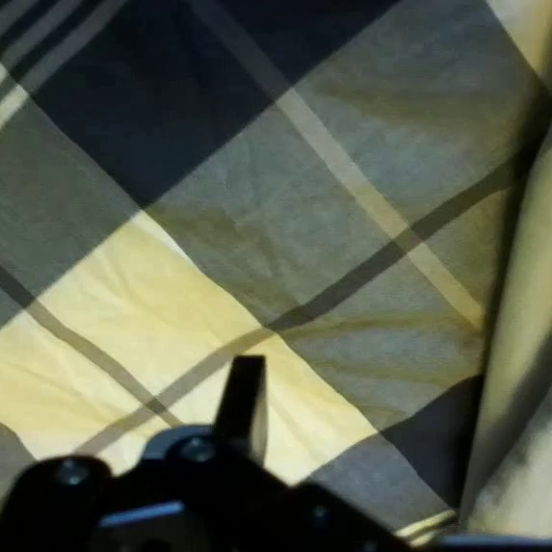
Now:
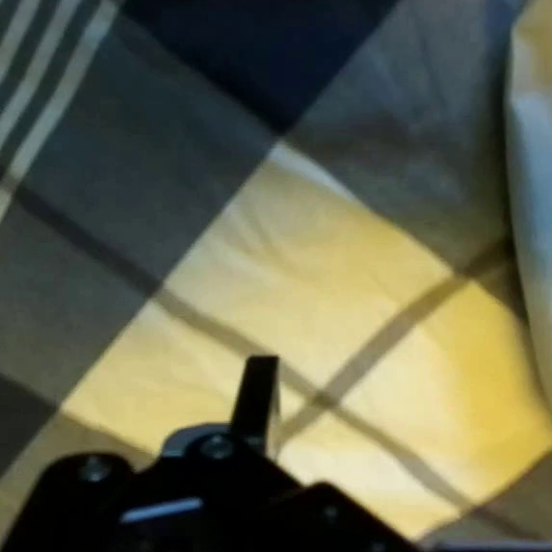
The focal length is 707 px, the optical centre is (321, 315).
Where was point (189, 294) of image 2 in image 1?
[57, 310]
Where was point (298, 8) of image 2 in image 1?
[165, 122]
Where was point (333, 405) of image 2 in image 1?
[162, 410]
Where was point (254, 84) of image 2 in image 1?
[127, 168]
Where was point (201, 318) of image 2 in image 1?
[65, 329]
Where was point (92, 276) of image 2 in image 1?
out of view
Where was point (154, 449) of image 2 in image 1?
[12, 426]
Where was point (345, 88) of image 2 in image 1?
[194, 183]
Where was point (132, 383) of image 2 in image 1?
[0, 372]
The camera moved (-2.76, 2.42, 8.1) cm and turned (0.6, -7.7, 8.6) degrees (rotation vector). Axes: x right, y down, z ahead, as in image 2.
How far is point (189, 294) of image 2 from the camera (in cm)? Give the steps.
In image 1: (57, 310)
Lens distortion: small
With the camera's turn undone = (57, 310) rotated by (-0.6, 7.7, -8.6) degrees = (163, 348)
Parallax in y = 348 - 294 = 54 px
Pixels from centre = 348 - 315 = 33 px
Depth = (focal length * move down - pixels from centre * move ahead) / parallax = (707 * 2.42 - 33 * 8.1) / 54 = (1710.94 - 267.3) / 54 = 1443.64 / 54 = 26.7 cm
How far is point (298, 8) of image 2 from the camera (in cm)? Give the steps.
In image 1: (165, 122)
Lens distortion: small
With the camera's turn undone = (165, 122) rotated by (-0.6, 7.7, -8.6) degrees = (237, 152)
Parallax in y = 152 - 8 = 144 px
Pixels from centre = 152 - 315 = -163 px
Depth = (focal length * move down - pixels from centre * move ahead) / parallax = (707 * 2.42 - (-163) * 8.1) / 144 = (1710.94 - (-1320.3)) / 144 = 3031.24 / 144 = 21.1 cm
